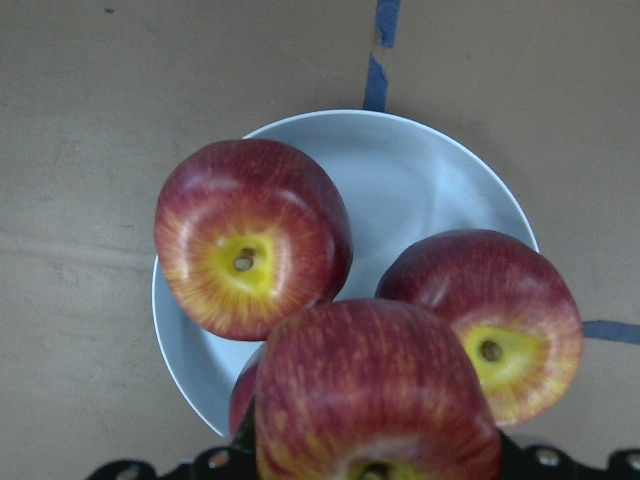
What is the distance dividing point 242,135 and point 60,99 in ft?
0.293

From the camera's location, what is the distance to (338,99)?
21.3 cm

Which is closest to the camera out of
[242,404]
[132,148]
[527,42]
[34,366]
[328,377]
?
[328,377]

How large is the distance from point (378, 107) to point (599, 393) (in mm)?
186

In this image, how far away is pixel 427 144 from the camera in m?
0.201

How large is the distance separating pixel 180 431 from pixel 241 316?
0.136 meters

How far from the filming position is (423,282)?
0.169 m

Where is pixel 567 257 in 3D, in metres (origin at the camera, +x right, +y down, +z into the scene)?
(0.119, 0.008, 0.224)

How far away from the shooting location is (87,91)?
220mm

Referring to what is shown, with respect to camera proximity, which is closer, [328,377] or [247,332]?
[328,377]

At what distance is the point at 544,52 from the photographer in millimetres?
203

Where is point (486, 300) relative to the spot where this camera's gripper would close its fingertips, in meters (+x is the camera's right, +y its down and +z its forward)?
(0.045, -0.037, 0.001)

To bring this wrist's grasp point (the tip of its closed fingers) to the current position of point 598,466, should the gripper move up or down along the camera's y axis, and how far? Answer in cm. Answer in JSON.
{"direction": "down", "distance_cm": 6.5}

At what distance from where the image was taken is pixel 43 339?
253 mm

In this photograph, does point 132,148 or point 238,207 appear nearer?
point 238,207

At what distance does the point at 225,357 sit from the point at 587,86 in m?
0.215

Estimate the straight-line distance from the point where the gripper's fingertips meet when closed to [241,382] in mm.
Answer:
50

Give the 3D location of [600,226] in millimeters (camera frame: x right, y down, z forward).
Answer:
(132, -7, 219)

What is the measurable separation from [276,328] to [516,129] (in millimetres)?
150

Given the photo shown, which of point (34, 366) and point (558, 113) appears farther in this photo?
point (34, 366)

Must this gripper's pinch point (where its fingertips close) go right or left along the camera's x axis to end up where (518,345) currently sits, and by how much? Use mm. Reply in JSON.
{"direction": "right", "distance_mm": 57}

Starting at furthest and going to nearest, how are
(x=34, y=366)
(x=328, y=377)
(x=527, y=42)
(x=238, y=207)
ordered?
(x=34, y=366), (x=527, y=42), (x=238, y=207), (x=328, y=377)

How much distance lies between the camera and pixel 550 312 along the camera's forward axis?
0.525 feet

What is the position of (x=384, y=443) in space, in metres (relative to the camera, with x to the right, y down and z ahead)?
(0.014, 0.045, 0.104)

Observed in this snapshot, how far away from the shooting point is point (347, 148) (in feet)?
0.685

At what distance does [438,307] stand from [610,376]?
138 mm

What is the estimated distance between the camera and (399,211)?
219 mm
